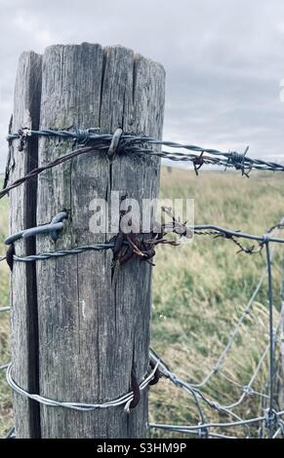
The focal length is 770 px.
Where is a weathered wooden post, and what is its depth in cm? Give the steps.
Location: (79, 286)
Opposite edges: (73, 436), (88, 44)
Size in pixels = sqrt((88 - 73)**2 + (436 - 44)**2) = 392 px
True size ~ 36.0 cm
Depth = focal length * true size / size in pixels = 770 * 36.0 / 392 = 70.7 cm
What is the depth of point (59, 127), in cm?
68.6
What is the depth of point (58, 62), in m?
0.680
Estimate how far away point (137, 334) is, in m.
0.730
